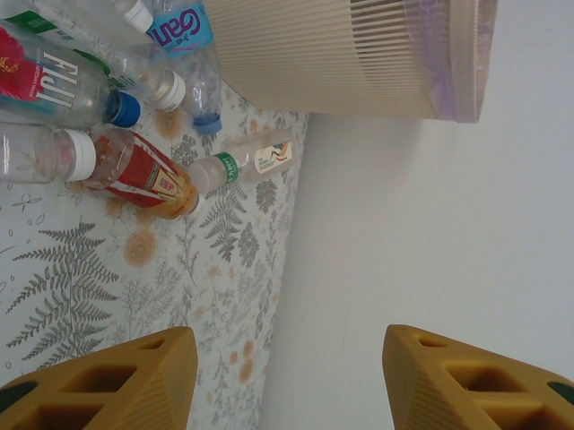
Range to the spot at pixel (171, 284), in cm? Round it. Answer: 43 centimeters.
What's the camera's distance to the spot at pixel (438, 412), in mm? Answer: 62 millimeters.
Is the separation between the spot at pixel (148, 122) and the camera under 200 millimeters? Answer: No.
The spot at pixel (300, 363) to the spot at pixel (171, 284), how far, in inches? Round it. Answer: 15 inches.
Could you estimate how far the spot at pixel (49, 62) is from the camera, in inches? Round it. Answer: 9 inches.
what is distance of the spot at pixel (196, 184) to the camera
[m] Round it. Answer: 0.42 meters.
